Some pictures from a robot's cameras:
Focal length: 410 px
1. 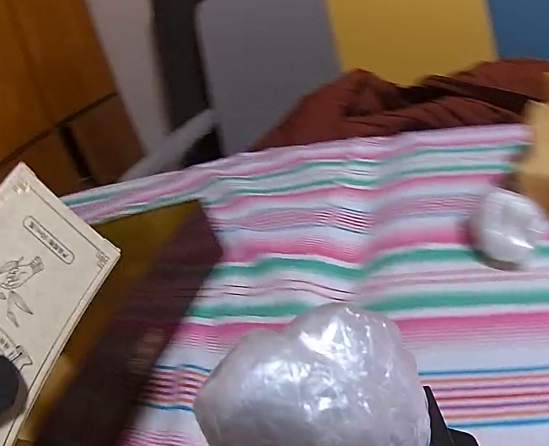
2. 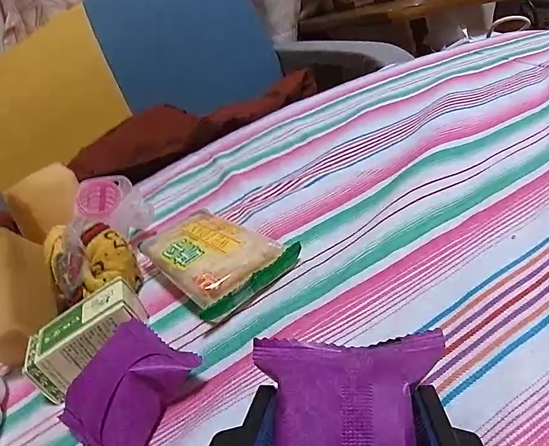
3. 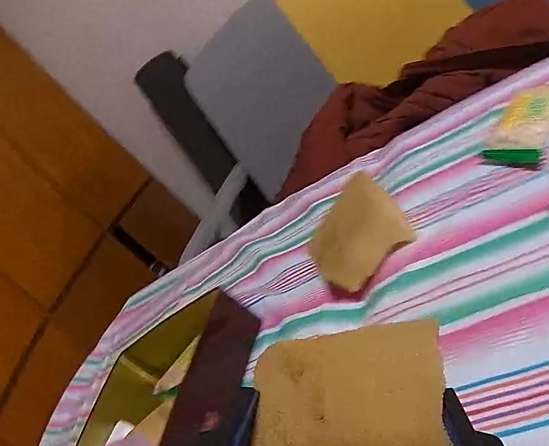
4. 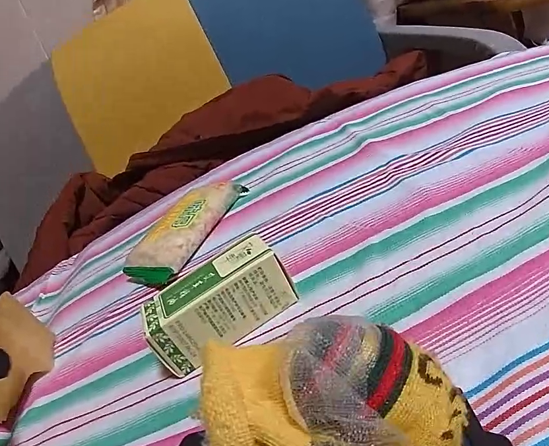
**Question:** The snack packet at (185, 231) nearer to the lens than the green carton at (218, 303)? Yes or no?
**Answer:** no

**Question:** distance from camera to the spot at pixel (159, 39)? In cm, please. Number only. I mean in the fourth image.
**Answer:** 87.6

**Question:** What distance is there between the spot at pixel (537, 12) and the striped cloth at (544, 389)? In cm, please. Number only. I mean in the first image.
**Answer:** 97.9

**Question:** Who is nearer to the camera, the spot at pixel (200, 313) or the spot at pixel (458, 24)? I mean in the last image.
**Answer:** spot at pixel (200, 313)

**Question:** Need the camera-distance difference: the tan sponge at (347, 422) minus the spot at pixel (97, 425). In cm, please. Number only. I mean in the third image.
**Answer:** -36.0

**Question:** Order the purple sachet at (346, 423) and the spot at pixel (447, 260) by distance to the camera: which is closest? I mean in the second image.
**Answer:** purple sachet at (346, 423)

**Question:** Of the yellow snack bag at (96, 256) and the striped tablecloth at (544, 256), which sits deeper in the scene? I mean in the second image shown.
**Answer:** yellow snack bag

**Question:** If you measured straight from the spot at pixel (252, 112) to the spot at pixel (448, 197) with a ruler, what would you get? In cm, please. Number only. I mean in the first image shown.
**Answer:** 84.7

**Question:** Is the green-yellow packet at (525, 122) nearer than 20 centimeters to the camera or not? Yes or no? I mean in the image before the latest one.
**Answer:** no

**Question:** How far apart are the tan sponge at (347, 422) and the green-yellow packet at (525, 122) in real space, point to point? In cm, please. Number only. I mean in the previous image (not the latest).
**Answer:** 27.9

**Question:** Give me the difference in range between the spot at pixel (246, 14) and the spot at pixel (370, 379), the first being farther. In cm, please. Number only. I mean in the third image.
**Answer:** 90.6

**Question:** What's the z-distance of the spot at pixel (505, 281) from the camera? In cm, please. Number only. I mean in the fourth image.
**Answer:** 14.4

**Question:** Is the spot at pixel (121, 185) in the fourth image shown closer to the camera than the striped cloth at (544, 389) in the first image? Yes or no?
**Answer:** no

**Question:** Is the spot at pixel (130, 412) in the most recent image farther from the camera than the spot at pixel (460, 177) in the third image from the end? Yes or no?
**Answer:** no

